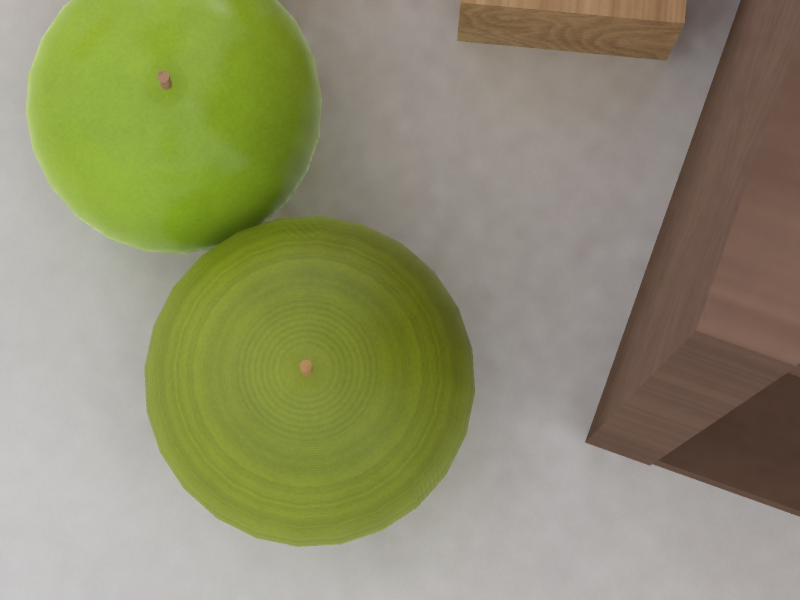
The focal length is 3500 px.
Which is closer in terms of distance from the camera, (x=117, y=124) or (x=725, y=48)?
(x=117, y=124)

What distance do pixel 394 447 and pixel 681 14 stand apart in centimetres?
11.3

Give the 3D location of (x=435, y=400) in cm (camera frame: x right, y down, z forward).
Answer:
(0.8, 2.1, 74.2)

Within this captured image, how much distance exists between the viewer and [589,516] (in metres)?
0.795

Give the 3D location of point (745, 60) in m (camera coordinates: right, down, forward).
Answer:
(0.066, -0.046, 0.669)

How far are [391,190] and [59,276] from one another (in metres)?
0.078

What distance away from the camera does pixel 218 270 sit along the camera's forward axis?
746mm

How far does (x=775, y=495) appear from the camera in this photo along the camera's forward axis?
780 mm

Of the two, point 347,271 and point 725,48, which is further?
point 725,48

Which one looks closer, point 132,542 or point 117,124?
point 117,124

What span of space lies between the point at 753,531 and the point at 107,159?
0.563 ft

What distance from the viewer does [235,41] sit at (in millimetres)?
749

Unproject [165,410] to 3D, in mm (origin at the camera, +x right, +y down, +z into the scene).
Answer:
(-50, 24, 747)

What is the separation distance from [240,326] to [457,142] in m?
0.093

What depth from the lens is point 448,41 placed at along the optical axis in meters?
0.806

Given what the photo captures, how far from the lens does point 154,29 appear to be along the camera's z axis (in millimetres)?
746

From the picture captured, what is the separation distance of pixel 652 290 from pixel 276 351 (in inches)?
3.13

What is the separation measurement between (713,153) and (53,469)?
20.1 cm

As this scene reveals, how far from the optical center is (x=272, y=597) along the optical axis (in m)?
0.793

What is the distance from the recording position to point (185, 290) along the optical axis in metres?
0.750

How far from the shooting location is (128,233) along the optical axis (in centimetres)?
76.1
